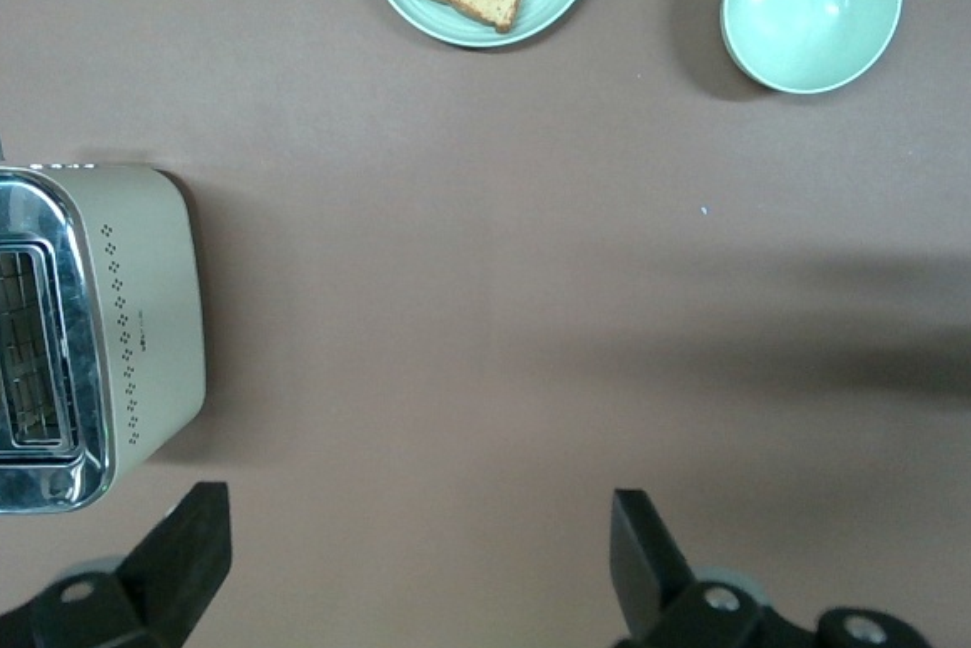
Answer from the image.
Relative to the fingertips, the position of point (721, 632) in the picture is lower.
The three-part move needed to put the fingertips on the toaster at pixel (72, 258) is 253mm left, 52mm up and 276mm forward.
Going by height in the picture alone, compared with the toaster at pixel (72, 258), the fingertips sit lower.
